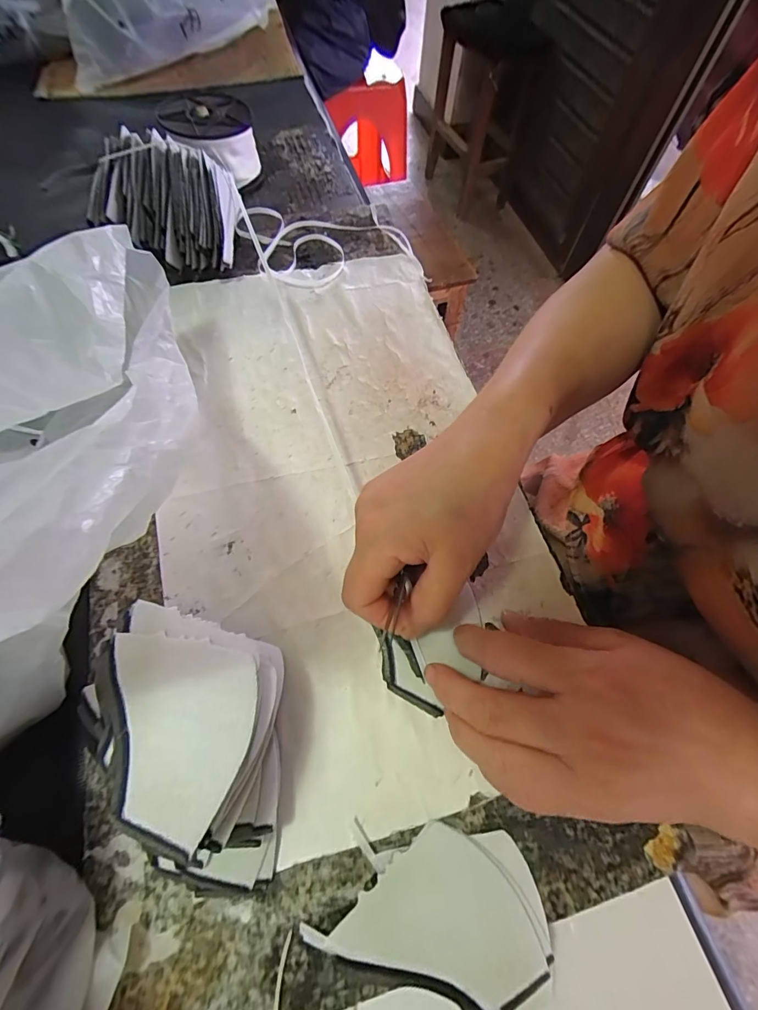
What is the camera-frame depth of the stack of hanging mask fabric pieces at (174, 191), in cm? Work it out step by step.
Opposite edges: (95, 168), (235, 234)
Actual size parallel to the image plane ~ 13.7 cm
Size in pixels = sqrt((235 - 95)**2 + (234 - 168)**2) = 155 px
Focal length ~ 420 px
Distance = focal length * actual size / size in pixels = 420 * 13.7 / 155 = 37.1 cm
